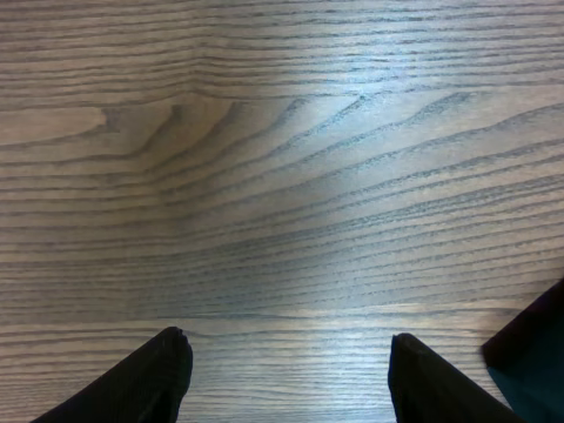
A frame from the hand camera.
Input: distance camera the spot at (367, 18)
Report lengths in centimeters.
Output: 18.4 cm
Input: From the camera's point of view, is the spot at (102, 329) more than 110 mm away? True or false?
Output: True
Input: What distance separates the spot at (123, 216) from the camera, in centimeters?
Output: 21.1 cm
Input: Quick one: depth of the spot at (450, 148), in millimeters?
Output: 200 mm
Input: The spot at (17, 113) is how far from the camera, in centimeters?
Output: 19.7 cm
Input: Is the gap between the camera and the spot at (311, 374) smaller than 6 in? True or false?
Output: False
